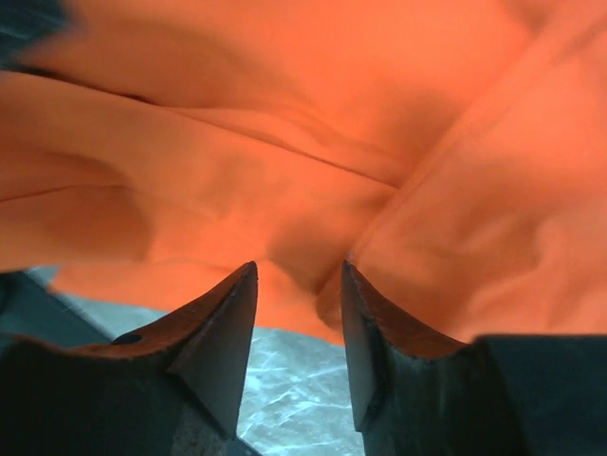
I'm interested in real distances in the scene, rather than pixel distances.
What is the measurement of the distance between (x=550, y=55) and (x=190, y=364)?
5.66 inches

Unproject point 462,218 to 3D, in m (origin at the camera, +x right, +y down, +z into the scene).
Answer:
(0.058, -0.003, 0.143)

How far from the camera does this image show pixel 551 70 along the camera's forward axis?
4.98 inches

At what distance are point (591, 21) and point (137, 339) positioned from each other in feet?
0.522

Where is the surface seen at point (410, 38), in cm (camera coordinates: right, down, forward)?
(3.5, -6.6, 13.1)

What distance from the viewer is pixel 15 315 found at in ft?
0.809

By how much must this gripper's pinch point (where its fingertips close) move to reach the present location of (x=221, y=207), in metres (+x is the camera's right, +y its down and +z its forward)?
(-0.031, -0.026, 0.001)

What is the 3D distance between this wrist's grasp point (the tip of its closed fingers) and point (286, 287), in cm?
2.7

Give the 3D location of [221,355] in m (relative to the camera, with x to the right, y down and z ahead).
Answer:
(-0.022, 0.032, 0.092)

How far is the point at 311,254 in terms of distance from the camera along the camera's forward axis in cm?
15.8

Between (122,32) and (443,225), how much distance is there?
137 millimetres

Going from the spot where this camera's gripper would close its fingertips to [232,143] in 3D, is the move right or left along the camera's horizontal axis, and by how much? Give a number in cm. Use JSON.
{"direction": "left", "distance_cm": 2.3}

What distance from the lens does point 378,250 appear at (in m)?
0.152

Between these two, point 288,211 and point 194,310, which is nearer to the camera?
point 194,310

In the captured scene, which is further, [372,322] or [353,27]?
[353,27]

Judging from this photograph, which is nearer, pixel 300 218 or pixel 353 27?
pixel 353 27

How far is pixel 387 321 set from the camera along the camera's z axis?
0.088 m

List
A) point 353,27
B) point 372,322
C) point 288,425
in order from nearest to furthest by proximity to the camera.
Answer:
1. point 372,322
2. point 353,27
3. point 288,425

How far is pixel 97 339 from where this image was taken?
0.239m

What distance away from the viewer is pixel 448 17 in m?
0.127

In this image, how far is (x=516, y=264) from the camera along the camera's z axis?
0.470ft

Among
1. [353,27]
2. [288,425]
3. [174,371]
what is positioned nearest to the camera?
[174,371]

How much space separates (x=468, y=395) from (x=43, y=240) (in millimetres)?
186

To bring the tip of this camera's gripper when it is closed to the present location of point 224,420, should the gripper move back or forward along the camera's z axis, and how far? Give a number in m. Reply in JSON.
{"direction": "back", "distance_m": 0.055}

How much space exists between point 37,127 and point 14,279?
150mm

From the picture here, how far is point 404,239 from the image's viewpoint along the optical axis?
0.488ft

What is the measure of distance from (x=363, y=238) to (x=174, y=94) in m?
0.093
